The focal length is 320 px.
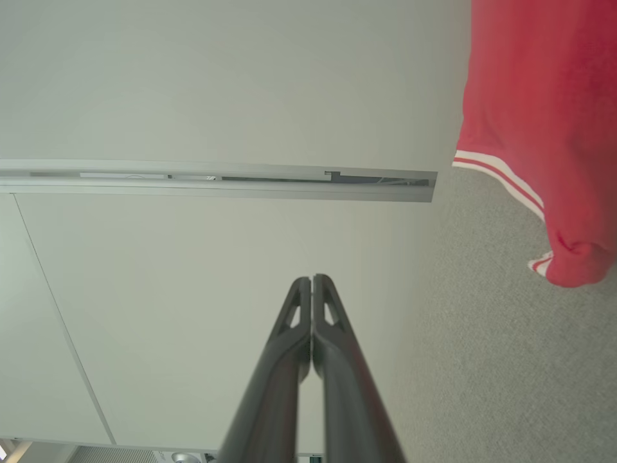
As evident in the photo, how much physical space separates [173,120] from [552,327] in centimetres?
75.3

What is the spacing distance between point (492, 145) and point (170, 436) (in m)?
1.344

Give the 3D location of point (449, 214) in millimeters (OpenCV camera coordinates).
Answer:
(154, -18, 348)

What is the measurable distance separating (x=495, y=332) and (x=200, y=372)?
948 millimetres

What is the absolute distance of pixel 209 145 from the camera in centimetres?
72.8

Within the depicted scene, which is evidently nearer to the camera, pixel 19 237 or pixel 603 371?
pixel 603 371

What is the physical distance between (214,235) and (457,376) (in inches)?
25.67

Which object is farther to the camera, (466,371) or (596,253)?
(466,371)

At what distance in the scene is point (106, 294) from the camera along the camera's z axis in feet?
2.937

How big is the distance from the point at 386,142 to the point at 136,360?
3.186 ft

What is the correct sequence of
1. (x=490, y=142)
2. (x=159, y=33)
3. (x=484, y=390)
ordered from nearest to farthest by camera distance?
(x=490, y=142) < (x=484, y=390) < (x=159, y=33)

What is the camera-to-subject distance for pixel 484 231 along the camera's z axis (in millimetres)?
267

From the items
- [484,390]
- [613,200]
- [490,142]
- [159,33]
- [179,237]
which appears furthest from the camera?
[179,237]

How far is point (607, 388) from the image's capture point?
14.6 cm

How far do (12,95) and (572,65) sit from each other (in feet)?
3.293

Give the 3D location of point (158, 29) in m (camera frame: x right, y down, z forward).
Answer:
(-0.296, -0.397, 0.647)

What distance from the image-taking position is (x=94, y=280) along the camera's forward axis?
0.881 m

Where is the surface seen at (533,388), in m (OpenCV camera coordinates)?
(0.146, 0.101, 0.194)

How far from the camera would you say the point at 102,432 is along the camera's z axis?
111.6cm

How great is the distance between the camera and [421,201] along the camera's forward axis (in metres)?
0.736

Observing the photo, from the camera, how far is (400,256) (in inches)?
30.63

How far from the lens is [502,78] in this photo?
0.167 metres

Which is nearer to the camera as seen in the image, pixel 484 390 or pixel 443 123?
pixel 484 390
